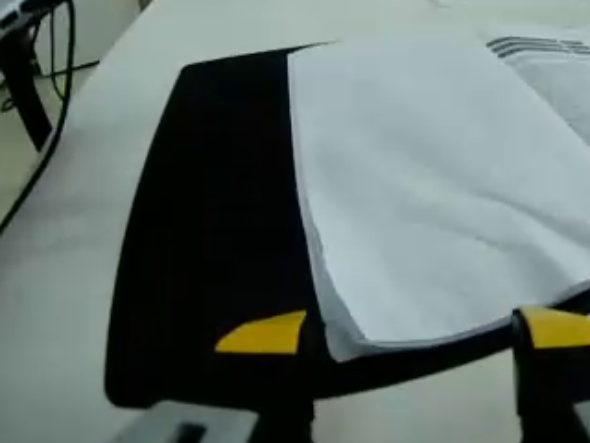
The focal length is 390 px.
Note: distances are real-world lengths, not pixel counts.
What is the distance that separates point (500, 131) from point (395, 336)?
15.6 centimetres

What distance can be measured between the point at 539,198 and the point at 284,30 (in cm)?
33.2

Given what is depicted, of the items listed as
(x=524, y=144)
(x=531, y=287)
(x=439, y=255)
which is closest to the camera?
(x=531, y=287)

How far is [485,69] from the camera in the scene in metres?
0.274

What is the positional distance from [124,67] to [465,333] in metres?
0.431

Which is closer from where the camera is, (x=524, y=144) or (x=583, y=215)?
(x=583, y=215)

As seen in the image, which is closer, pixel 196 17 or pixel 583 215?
pixel 583 215

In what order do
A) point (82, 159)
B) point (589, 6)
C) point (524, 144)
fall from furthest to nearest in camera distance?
point (589, 6), point (82, 159), point (524, 144)

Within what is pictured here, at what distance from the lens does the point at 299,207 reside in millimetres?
218

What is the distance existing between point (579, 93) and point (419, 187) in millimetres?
173

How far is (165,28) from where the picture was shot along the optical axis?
0.468 meters

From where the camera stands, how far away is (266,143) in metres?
0.263

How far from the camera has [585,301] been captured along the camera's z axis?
14.5cm

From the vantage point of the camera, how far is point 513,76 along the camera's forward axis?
0.259m

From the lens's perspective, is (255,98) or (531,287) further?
(255,98)

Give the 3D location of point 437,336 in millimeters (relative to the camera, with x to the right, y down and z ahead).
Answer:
(57, 51, 152)

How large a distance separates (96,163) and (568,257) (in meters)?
0.323

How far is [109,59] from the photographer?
1.402ft

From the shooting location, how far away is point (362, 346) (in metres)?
0.159

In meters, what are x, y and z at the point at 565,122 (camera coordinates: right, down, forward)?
(0.184, -0.063, 0.214)

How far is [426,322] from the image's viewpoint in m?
0.157

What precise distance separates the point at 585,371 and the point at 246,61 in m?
0.364

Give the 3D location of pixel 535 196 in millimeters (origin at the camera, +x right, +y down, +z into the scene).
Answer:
(130, -10, 182)
